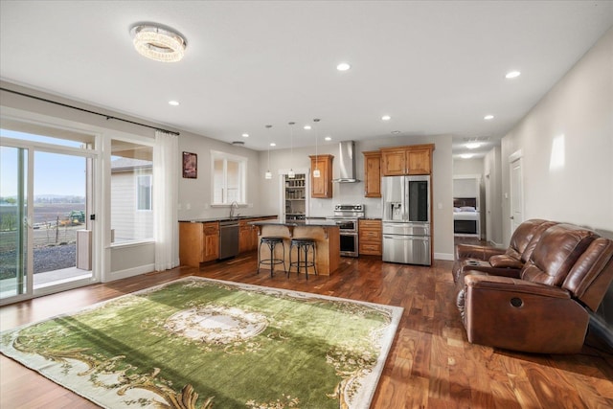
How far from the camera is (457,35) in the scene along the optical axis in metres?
2.61

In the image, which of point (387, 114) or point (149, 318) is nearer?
point (149, 318)

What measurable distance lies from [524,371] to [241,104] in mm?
4607

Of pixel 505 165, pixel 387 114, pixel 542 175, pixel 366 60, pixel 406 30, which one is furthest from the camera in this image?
pixel 505 165

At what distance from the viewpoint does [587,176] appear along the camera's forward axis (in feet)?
9.66

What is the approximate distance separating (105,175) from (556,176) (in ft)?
21.8

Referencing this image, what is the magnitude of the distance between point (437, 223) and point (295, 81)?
473 centimetres

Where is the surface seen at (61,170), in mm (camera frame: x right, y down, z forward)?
(-3716, -509, 4277)

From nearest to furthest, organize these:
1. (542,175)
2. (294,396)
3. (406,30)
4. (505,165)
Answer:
(294,396) < (406,30) < (542,175) < (505,165)

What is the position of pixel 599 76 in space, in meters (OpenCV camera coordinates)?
(2.83, -1.24, 2.73)

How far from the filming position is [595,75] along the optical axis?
279 cm

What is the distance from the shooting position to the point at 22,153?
3.85 metres

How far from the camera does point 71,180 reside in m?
4.40

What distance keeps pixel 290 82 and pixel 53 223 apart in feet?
13.4

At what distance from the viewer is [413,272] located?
17.4 feet

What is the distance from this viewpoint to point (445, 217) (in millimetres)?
6465

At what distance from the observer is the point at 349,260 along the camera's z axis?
6434 millimetres

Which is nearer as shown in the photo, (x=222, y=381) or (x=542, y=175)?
(x=222, y=381)

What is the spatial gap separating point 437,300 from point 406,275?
1326 mm

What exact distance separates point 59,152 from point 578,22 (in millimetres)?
6347

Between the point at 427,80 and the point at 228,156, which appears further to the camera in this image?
the point at 228,156

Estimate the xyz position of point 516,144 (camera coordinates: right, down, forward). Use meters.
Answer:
(4.13, -1.18, 5.53)

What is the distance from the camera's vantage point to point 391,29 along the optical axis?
251 cm
